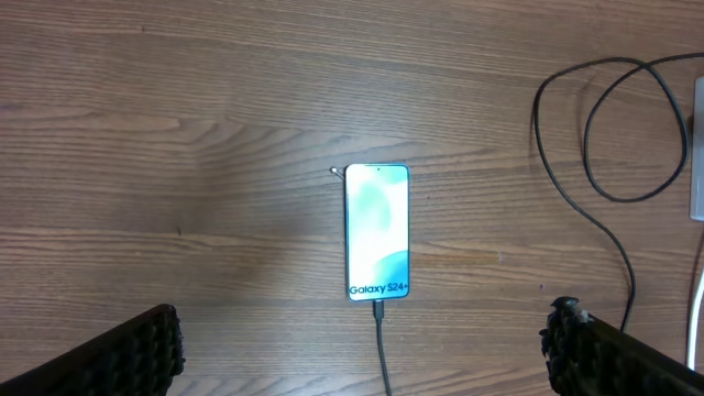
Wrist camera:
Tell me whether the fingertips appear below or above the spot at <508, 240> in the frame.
below
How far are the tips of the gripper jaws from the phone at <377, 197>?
about 0.322 metres
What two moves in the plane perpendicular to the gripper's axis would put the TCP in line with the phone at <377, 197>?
0.028 metres right, then 0.108 metres down
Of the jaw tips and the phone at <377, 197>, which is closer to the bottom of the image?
the jaw tips
